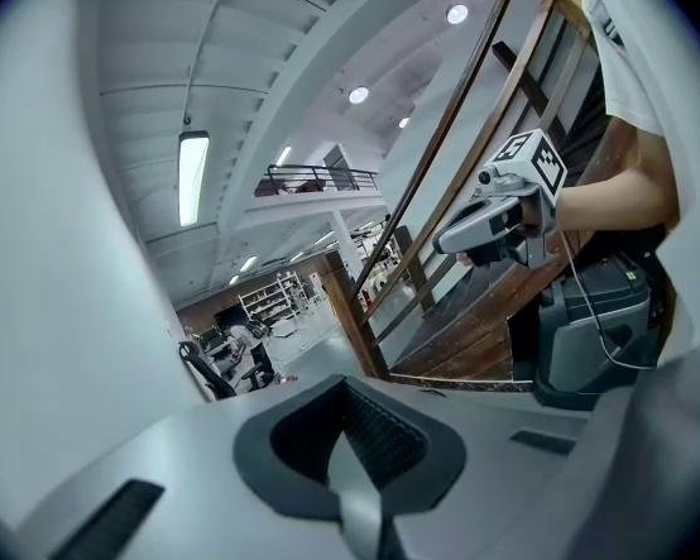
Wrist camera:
Depth of the point at (311, 311) from the viewer?
498 cm
Estimate depth: the point at (239, 191).
189 cm
Taking 60 cm as the threshold, is the point at (171, 334) beyond it from the camera? Reply YES or NO.
YES
Need depth of the point at (278, 285) from the camera.
528 cm
From the camera's point of view, which is nearer: the point at (363, 350) or the point at (292, 304)?
the point at (363, 350)
Compute the norm of the vector from the point at (311, 311) to the point at (239, 191).
362 cm
How distant is the point at (435, 190) from the point at (278, 285)?
460 cm
What's the range from the camera to the point at (435, 190)?
210 cm
